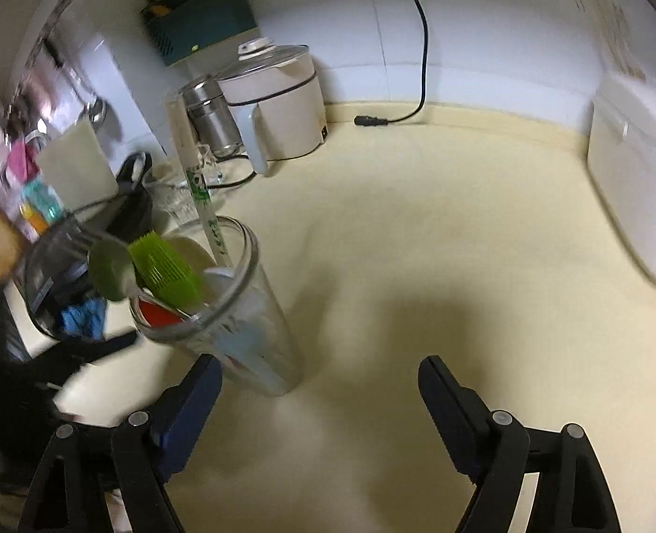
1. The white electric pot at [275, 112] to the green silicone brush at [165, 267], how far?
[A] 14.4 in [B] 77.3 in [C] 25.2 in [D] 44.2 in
A
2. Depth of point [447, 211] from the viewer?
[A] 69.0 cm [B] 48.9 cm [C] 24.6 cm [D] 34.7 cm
D
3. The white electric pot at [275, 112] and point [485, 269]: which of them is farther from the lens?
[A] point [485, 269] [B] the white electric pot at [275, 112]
B
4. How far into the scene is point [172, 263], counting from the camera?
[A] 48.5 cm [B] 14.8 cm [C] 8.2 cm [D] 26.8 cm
B
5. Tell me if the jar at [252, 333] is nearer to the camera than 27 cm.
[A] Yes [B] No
A
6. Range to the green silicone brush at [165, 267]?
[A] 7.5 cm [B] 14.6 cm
B
